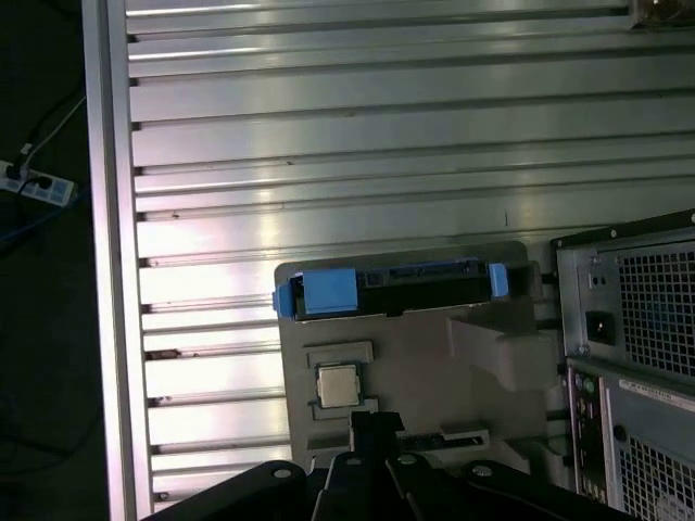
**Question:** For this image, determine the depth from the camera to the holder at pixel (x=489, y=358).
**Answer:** The camera is separated from the holder at pixel (x=489, y=358) by 258 millimeters.

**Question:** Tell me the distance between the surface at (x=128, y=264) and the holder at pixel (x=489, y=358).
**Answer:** distance from the surface at (x=128, y=264) to the holder at pixel (x=489, y=358) is roughly 300 millimeters

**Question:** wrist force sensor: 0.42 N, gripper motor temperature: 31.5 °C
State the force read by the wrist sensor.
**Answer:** The wrist force sensor reads 0.42 N.

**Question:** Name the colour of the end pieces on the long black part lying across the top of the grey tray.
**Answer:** Blue

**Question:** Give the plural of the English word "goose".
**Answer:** The plural of "goose" is "geese".

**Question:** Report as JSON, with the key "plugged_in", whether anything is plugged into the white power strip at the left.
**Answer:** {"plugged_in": true}

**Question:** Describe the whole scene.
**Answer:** A ridged metal work surface holds a grey tray with a few computer parts on it, including a square silver chip and a long black part with coloured ends. Metal equipment with mesh grilles stands at the right, and a dark gripper reaches in from the bottom. At the left, beyond the edge of the surface, cables and a white power strip lie in a dark area.

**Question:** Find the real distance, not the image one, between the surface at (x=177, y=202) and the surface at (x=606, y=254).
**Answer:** Measured in 3D, the distance from the surface at (x=177, y=202) to the surface at (x=606, y=254) is 351 millimeters.

